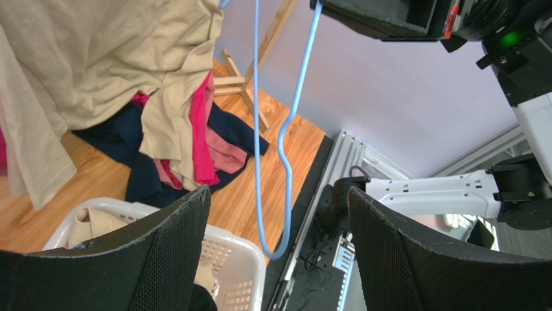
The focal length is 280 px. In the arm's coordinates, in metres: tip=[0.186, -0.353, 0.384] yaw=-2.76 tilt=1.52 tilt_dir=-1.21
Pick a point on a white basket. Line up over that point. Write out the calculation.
White basket: pixel (236, 257)
Where the gripper would land: (183, 304)
Gap right in the image ≈ 0.056 m
Gap up in the image ≈ 0.057 m
Image right, in the arm's axes = (cos(yaw), sin(yaw)) = (cos(-2.76), sin(-2.76)) = (-0.928, -0.372)
Image up, in the arm's axes = (-sin(yaw), cos(yaw)) = (0.372, -0.928)
Move = gap right × image right + gap up × image up = 0.056 × (-0.928, -0.372) + 0.057 × (0.372, -0.928) = (-0.031, -0.074) m
Goal = tip + move = (0.186, -0.353) + (-0.031, -0.074) = (0.155, -0.427) m
Distance to move = √((-0.031)² + (-0.074)²) = 0.080 m
Lined up before the move (within 0.02 m)? 0.080 ≥ 0.02, so no
